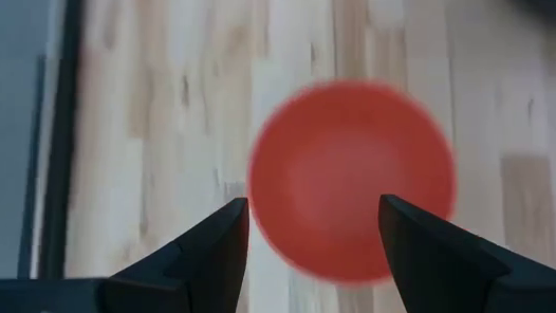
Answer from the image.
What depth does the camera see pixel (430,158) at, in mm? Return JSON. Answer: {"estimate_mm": 284}
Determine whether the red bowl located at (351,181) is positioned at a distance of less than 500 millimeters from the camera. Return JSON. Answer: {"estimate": true}
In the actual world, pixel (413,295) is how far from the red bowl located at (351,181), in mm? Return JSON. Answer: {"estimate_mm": 236}
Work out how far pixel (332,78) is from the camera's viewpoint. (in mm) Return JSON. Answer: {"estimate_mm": 382}
